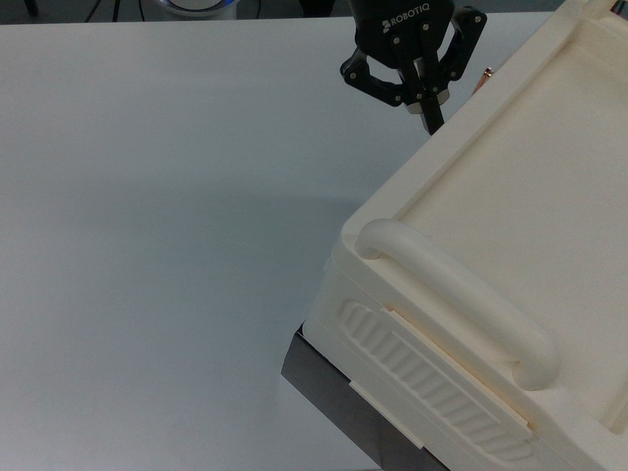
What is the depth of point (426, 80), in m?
0.516
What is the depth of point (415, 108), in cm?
53.2
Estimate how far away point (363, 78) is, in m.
0.510
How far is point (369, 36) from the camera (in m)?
0.492
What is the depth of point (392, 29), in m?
0.488
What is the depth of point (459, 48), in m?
0.497
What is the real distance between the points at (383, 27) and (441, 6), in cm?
4.9
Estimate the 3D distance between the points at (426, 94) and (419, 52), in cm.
4.8
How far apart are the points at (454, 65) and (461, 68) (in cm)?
0.7
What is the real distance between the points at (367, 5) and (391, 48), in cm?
4.4
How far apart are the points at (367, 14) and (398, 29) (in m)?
0.035
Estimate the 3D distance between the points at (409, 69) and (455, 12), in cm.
5.8
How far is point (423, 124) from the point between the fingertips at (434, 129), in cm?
1.7
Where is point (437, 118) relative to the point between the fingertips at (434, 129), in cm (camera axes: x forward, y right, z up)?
-1.7, -0.3, 0.6
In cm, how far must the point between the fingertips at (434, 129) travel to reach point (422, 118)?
2.2
